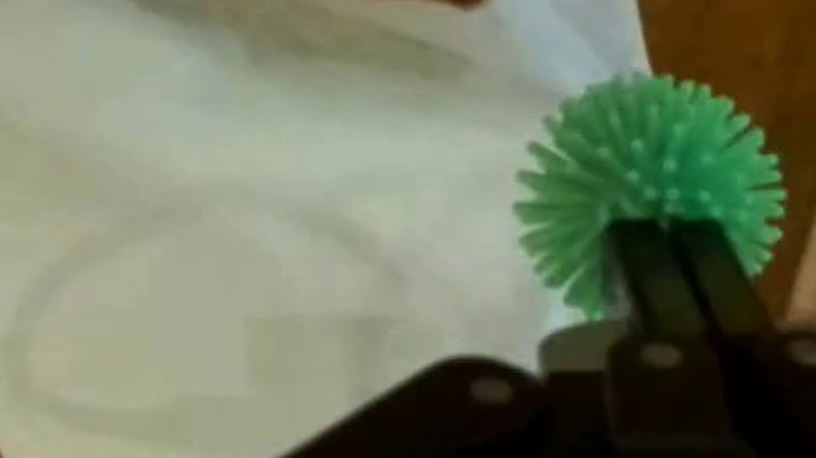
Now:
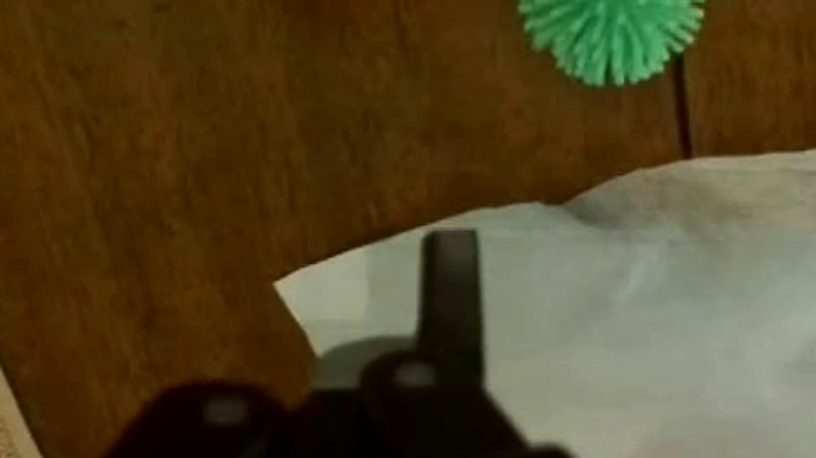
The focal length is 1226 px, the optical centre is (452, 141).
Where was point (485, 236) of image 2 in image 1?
out of view
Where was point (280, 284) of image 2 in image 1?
out of view
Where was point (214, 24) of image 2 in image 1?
out of view
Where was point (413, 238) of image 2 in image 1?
out of view
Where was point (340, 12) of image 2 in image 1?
out of view
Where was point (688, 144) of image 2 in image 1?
out of view
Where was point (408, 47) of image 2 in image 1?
out of view
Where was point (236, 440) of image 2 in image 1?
on the gripper
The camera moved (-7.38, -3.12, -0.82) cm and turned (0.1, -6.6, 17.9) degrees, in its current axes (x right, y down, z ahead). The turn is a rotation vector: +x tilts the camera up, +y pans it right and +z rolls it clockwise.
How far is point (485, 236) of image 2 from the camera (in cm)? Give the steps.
Match in image 1: out of view, so can't triangulate
Depth ≈ 28.4 cm
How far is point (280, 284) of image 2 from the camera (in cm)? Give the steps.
Match in image 1: out of view, so can't triangulate
Depth ≈ 29.4 cm
